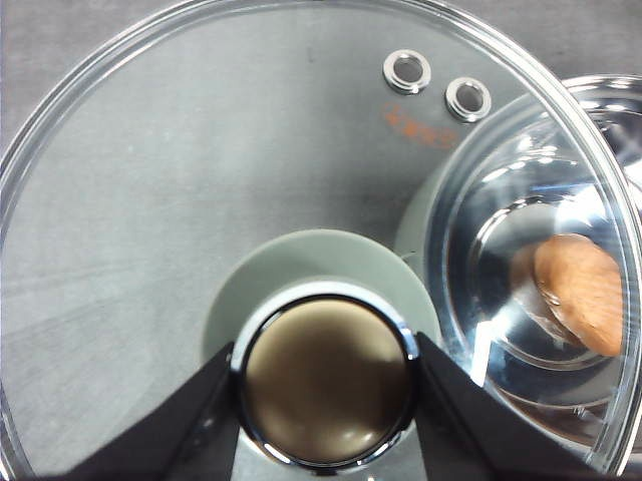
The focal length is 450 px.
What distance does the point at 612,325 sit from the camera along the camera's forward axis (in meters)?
0.296

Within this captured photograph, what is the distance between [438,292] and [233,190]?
9.15 inches

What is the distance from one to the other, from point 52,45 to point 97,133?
0.358 feet

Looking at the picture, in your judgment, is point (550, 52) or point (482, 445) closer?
point (482, 445)

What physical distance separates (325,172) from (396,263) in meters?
0.311

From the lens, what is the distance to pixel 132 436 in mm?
70

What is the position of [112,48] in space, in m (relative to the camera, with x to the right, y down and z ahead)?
(-0.079, -0.068, 0.164)

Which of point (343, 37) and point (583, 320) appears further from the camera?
point (343, 37)

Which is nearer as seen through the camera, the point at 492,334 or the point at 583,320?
the point at 583,320

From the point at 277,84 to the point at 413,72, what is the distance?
13.1 centimetres

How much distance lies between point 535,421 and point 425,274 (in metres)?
0.142

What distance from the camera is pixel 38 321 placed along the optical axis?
0.410 m

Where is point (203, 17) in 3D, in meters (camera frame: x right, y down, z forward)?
(-0.050, -0.086, 0.176)

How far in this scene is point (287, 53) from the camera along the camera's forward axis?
0.445 metres

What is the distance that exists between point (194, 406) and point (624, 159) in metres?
0.321

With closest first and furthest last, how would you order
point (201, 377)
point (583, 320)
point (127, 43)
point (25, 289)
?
point (201, 377) < point (127, 43) < point (583, 320) < point (25, 289)

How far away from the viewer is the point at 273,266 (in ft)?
0.387

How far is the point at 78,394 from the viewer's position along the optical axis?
398 mm

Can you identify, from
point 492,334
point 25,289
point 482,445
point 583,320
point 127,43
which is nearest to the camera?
point 482,445

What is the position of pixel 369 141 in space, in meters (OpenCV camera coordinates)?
(0.033, -0.092, 0.427)

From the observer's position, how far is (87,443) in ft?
1.284

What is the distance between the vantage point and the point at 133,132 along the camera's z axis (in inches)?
17.22

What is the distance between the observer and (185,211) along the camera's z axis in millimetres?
423
